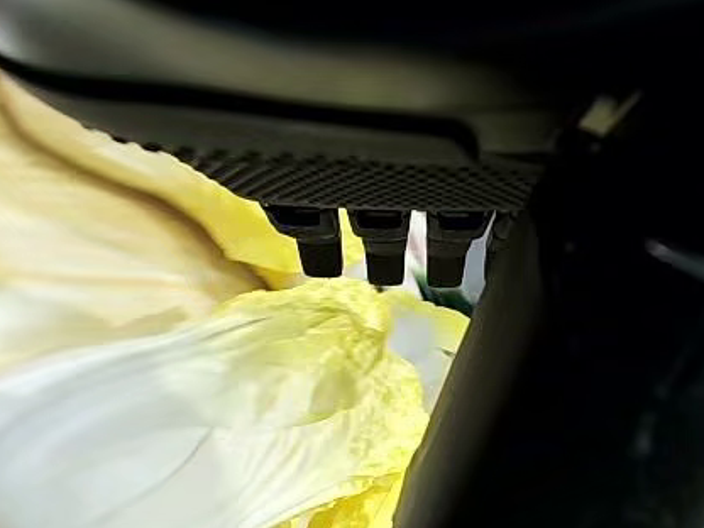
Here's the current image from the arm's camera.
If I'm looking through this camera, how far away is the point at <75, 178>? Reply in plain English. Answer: Along the camera's viewing axis, the point at <75, 178> is 268 mm out.
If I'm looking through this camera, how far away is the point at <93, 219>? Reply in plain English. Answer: Along the camera's viewing axis, the point at <93, 219> is 263 mm out.
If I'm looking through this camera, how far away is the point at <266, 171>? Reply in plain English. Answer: Along the camera's viewing axis, the point at <266, 171> is 79 mm out.
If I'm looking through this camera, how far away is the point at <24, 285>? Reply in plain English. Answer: Along the camera's viewing axis, the point at <24, 285> is 210 mm out.
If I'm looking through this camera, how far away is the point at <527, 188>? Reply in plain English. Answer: Along the camera's viewing axis, the point at <527, 188> is 71 mm out.
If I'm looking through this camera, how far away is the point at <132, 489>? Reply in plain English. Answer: Along the camera's viewing axis, the point at <132, 489> is 131 mm out.
